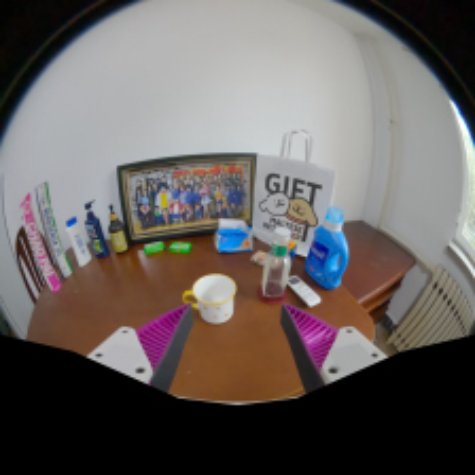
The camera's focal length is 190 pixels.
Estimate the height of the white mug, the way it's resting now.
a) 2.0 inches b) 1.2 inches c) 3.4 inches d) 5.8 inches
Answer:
c
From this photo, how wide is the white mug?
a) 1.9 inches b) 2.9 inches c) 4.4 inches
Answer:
c
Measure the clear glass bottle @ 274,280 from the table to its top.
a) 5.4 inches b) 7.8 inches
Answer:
b
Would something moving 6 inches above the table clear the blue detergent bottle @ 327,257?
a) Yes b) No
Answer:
b
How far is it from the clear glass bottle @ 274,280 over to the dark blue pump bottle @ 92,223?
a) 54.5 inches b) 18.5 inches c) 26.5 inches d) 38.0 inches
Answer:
c
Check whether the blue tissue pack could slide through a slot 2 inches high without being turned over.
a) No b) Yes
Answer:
a
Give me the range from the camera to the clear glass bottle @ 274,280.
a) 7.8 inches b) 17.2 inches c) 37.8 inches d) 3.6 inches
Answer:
b
